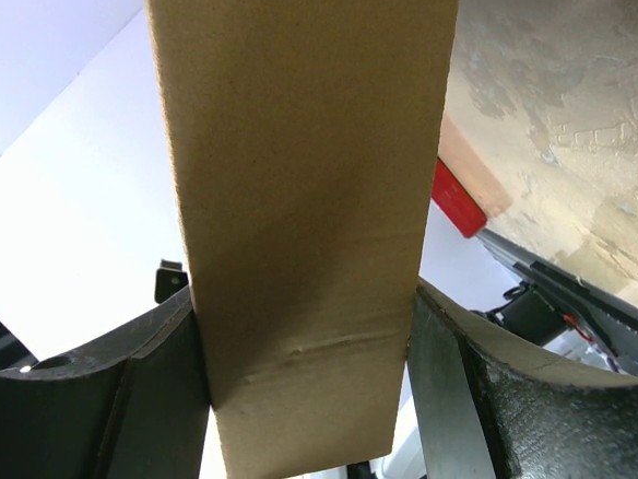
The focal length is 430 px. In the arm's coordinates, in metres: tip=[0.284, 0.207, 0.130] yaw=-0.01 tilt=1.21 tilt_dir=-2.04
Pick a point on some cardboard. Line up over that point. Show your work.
Cardboard: pixel (303, 63)
Going straight down, the gripper lands at: (612, 41)
Gap right in the image ≈ -0.051 m
Gap up in the image ≈ 0.047 m, ignoring height (the point only appears below the landing spot because of the viewpoint)
Image right, in the arm's axes = (cos(yaw), sin(yaw)) = (cos(-0.01), sin(-0.01)) = (1.000, -0.010)
Image up, in the arm's axes = (-sin(yaw), cos(yaw)) = (0.010, 1.000)
Move = gap right × image right + gap up × image up = -0.051 × (1.000, -0.010) + 0.047 × (0.010, 1.000) = (-0.051, 0.048) m
New position = tip + move = (0.284, 0.207) + (-0.051, 0.048) = (0.233, 0.255) m
Length of the move = √((-0.051)² + 0.048²) = 0.070 m
Lined up before moving (within 0.02 m)? 0.070 ≥ 0.02, so no
